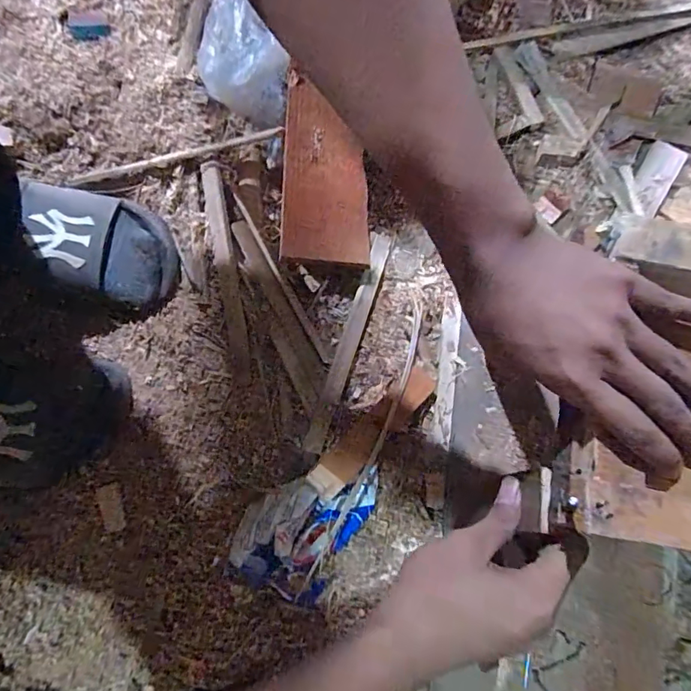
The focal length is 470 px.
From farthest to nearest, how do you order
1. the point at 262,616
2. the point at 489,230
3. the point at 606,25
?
the point at 606,25 > the point at 262,616 > the point at 489,230

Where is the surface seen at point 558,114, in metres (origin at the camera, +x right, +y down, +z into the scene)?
(0.238, -0.258, 0.525)

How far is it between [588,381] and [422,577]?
14.8 cm

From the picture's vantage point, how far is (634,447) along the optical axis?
25.6 cm

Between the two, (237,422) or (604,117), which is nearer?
(237,422)

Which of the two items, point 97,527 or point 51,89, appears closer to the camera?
point 97,527

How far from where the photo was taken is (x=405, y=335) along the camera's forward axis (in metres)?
0.484

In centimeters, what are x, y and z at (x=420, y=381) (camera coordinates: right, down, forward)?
(7.4, 3.5, 46.7)

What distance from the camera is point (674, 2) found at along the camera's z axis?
55.3cm

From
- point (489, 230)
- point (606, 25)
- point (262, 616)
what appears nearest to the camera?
point (489, 230)

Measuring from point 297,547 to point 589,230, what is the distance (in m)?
0.346

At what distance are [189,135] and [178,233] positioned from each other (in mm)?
109

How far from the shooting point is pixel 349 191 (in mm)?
465

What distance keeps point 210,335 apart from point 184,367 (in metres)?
0.041

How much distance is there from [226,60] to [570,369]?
44.6cm

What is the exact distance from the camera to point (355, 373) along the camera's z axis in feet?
1.552

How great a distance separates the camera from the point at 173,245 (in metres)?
0.482

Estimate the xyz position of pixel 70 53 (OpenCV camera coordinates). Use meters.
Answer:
(-0.309, -0.328, 0.528)

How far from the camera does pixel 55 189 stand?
464 millimetres

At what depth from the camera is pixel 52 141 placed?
0.512 meters

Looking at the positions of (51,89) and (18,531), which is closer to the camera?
(18,531)

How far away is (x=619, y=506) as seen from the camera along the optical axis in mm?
252

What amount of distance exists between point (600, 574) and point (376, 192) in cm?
42.4
